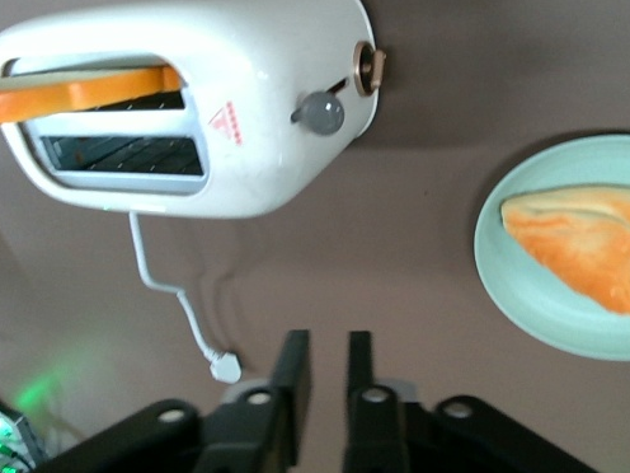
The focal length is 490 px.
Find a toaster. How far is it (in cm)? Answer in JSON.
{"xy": [273, 56], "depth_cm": 25.0}
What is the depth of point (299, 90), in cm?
26.4
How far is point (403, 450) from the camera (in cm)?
8.4
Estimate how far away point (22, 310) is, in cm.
74.7
